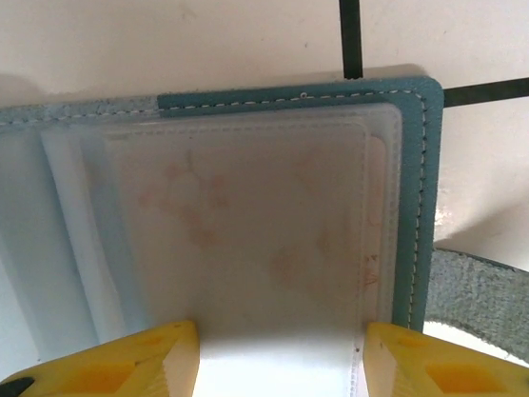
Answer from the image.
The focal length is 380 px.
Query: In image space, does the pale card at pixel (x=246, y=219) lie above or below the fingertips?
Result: Above.
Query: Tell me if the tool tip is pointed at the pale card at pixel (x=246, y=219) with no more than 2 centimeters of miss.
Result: No.
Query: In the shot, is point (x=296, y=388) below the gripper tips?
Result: Yes.
